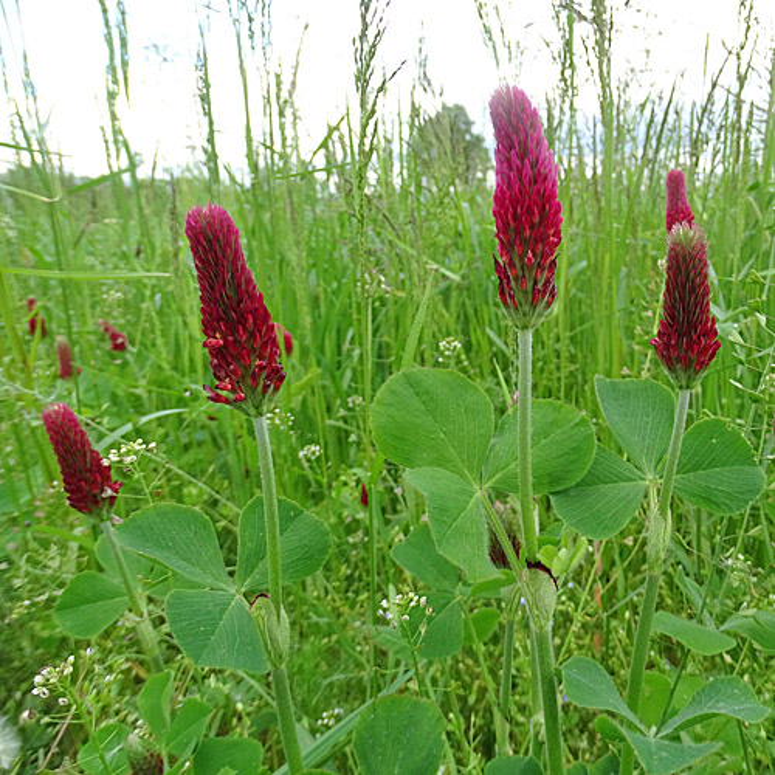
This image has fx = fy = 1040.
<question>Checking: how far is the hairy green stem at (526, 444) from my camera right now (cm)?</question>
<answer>Approx. 20.9 centimeters.</answer>
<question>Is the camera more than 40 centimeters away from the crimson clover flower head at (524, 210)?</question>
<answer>No.</answer>
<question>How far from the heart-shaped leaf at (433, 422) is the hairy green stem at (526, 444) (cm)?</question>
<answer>Approx. 3.0 centimeters.</answer>
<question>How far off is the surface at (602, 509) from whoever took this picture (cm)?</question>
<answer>Approx. 23.0 centimeters.</answer>
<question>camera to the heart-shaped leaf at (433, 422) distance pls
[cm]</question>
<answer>Approx. 23.4 centimeters.</answer>
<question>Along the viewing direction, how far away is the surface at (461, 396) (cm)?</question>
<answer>Approx. 23.3 centimeters.</answer>
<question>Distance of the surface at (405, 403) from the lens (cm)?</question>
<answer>Approx. 23.4 centimeters.</answer>
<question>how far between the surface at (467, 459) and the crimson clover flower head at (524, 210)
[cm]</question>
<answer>Approx. 5.7 centimeters.</answer>
